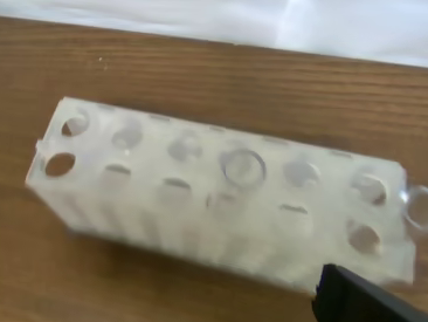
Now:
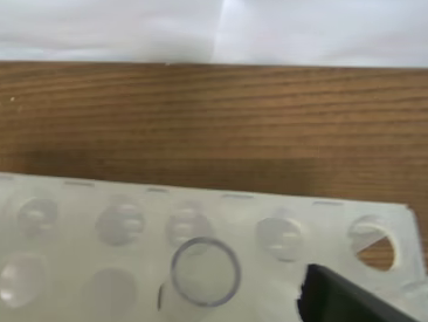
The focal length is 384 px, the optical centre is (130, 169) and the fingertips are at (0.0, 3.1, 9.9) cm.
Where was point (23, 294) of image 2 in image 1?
[114, 188]
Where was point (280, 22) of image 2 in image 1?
[338, 18]
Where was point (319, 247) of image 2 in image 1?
[329, 186]
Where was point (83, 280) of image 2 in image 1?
[155, 184]
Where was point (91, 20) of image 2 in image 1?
[176, 1]
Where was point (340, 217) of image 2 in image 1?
[348, 165]
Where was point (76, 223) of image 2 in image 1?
[154, 145]
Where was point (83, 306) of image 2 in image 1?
[153, 200]
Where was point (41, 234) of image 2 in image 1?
[128, 152]
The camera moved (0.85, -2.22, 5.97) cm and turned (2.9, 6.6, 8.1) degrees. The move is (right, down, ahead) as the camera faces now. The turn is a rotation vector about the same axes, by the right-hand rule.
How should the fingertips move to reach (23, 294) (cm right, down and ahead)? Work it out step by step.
In image 1: (114, 188)
Lens distortion: small
Corrected for the turn = (114, 188) rotated by (-2.9, -6.6, -8.1) degrees = (74, 213)
Shift in y = 213 - 294 = -81 px
Pixels from centre = 213 - 169 = 44 px
Depth = (focal length * move down - pixels from centre * move ahead) / shift = (384 * (-2.22) - 44 * 5.97) / (-81) = (-852.48 - 262.68) / (-81) = -1115.16 / (-81) = 13.8 cm
Right of the camera = (x - centre x) * depth / focal length = (23 - 130) * 13.8 / 384 = -3.8 cm
Down from the camera = (y - centre y) * depth / focal length = (294 - 169) * 13.8 / 384 = 4.5 cm
Offset = (right, down, depth) - fingertips = (-3.8, 4.5, 13.8) - (0.0, 3.1, 9.9) = (-3.8, 1.4, 3.9) cm
Between the fingers? no
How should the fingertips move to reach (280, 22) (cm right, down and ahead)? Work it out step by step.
In image 1: (338, 18)
Lens distortion: small, but the parallax is too slight for a reliable depth
Estimated depth ≈ 24.7 cm
Right of the camera = (x - centre x) * depth / focal length = (280 - 130) * 24.7 / 384 = 9.6 cm
Down from the camera = (y - centre y) * depth / focal length = (22 - 169) * 24.7 / 384 = -9.5 cm
Offset = (right, down, depth) - fingertips = (9.6, -9.5, 24.7) - (0.0, 3.1, 9.9) = (9.6, -12.6, 14.8) cm
Between the fingers? no
